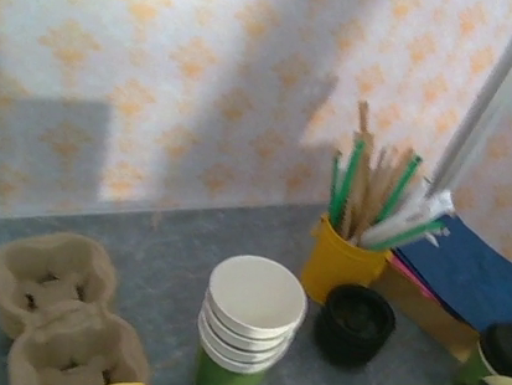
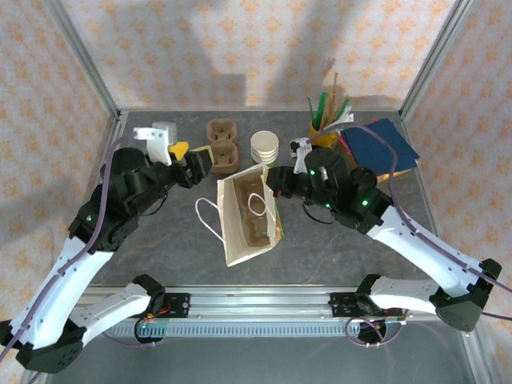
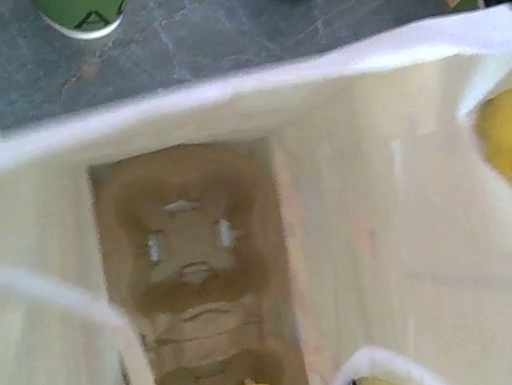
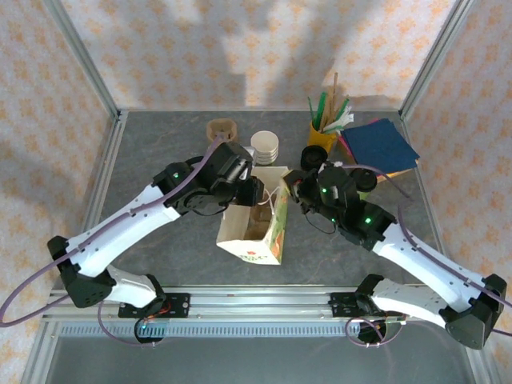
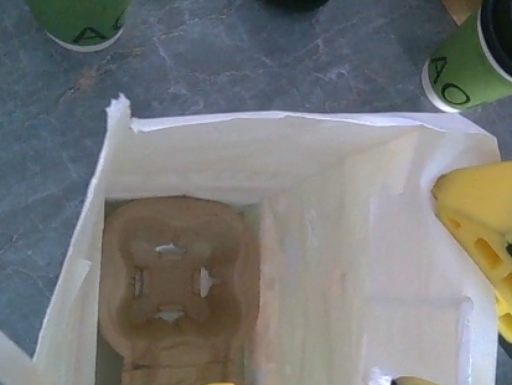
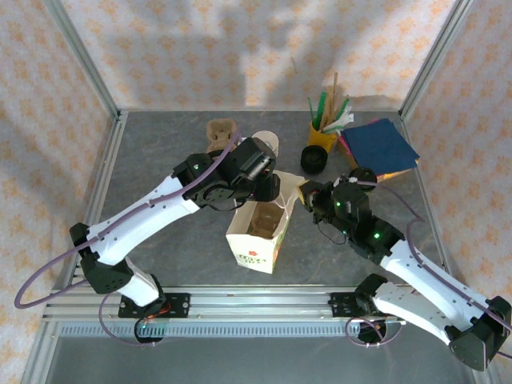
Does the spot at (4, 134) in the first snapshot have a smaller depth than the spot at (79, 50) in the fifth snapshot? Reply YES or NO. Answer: NO
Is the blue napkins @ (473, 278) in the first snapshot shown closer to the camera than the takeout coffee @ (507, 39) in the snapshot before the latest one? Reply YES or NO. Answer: NO
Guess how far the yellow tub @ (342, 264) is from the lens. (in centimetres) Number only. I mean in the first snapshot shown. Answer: 61.7
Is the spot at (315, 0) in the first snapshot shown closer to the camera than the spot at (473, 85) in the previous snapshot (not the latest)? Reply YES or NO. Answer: NO
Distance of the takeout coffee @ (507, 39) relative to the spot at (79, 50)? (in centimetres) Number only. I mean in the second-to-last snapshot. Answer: 31.4
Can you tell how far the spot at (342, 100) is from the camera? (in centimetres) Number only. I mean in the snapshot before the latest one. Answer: 43.2
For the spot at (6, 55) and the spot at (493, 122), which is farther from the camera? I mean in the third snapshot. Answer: spot at (6, 55)
